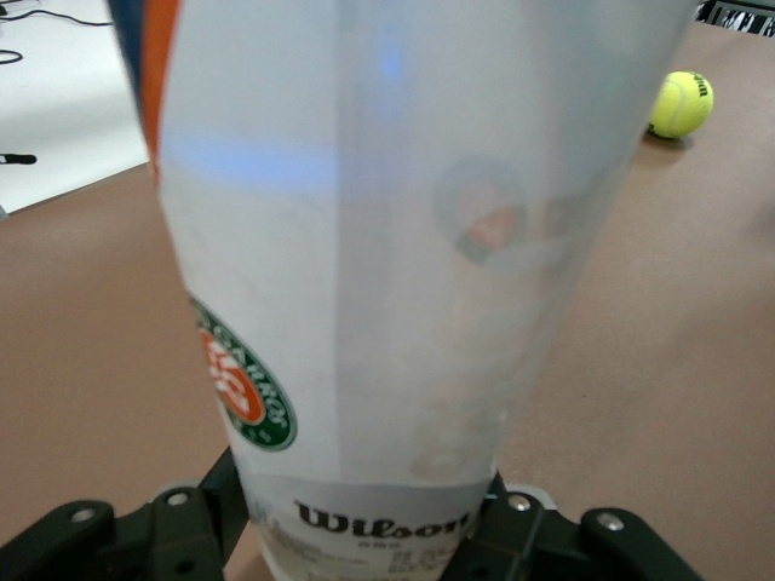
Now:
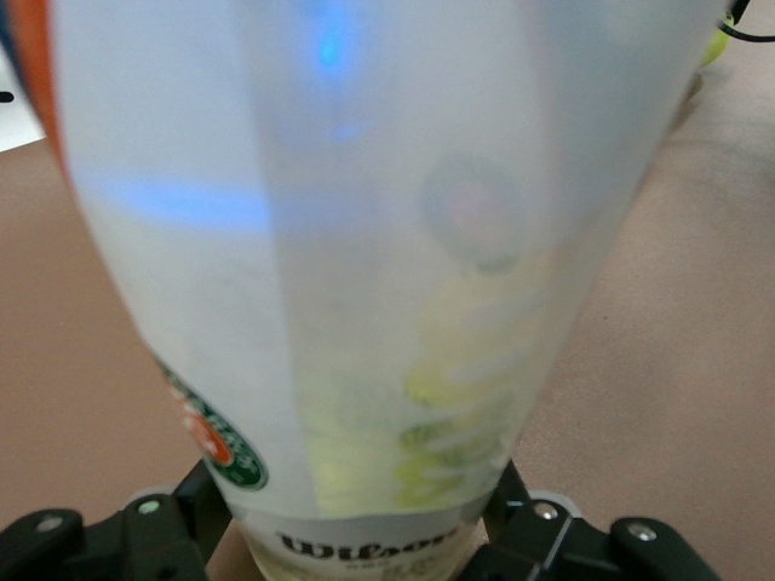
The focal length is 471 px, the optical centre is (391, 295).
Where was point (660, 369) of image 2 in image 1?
[630, 449]
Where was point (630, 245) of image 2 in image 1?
[608, 319]
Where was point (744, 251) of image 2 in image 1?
[713, 327]
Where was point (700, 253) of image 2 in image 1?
[673, 329]
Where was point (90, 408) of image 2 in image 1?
[104, 479]
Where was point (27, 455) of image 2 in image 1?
hidden
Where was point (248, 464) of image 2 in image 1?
on the gripper
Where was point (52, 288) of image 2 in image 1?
[68, 354]
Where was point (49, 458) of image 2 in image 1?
hidden
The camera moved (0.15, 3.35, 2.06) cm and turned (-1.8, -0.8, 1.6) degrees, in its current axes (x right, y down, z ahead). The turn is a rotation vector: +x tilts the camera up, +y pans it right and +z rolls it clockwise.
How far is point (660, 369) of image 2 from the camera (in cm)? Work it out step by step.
Match in image 1: (630, 449)
Lens distortion: small
Corrected for the turn = (630, 449) rotated by (1.8, 0.8, -1.6) degrees = (640, 427)
Disparity in y = 427 - 369 = 58 px
Pixels from centre = 427 - 295 = 132 px
Depth = (focal length × move down - pixels from centre × move ahead) / disparity = (471 × 3.35 - 132 × 2.06) / 58 = (1577.85 - 271.92) / 58 = 1305.93 / 58 = 22.5 cm
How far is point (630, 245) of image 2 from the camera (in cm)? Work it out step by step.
Match in image 1: (608, 319)
Lens distortion: small
Corrected for the turn = (608, 319) rotated by (1.8, 0.8, -1.6) degrees = (616, 298)
Disparity in y = 298 - 245 = 53 px
Pixels from centre = 298 - 295 = 3 px
Depth = (focal length × move down - pixels from centre × move ahead) / disparity = (471 × 3.35 - 3 × 2.06) / 53 = (1577.85 - 6.18) / 53 = 1571.67 / 53 = 29.7 cm
